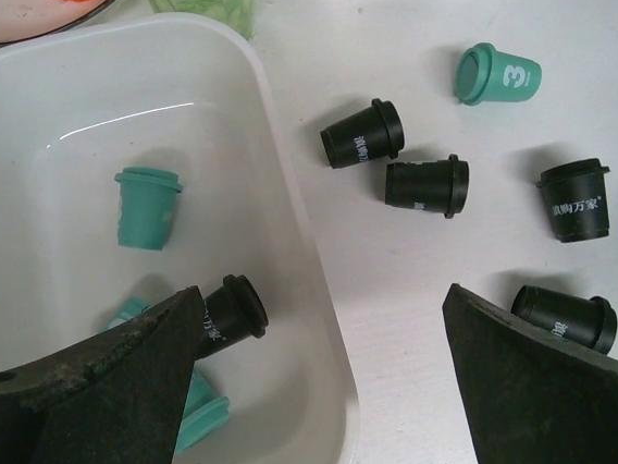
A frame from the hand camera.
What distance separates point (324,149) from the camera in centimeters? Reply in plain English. 26.7 centimetres or so.
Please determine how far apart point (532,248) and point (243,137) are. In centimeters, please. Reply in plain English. My estimate is 18.7 centimetres.
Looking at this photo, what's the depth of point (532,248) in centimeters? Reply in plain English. Point (532,248) sits about 25.5 centimetres away.
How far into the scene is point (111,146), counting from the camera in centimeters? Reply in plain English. Roughly 26.0 centimetres from the viewpoint.
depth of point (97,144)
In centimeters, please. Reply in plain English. 26.0 centimetres or so.
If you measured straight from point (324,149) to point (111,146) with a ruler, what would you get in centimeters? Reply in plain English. 13.2 centimetres or so.
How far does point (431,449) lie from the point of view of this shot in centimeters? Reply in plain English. Around 22.6 centimetres.
